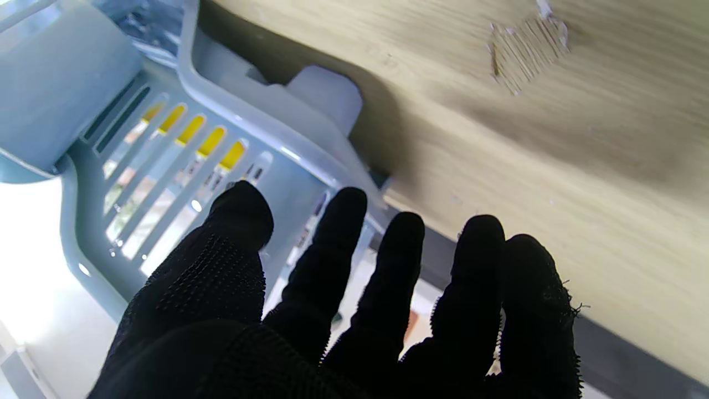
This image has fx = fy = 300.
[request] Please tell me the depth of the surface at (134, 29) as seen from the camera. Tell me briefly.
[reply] About 296 mm.
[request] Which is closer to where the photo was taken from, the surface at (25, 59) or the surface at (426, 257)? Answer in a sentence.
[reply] That would be the surface at (25, 59).
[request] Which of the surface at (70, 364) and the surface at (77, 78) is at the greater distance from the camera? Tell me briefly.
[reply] The surface at (70, 364).
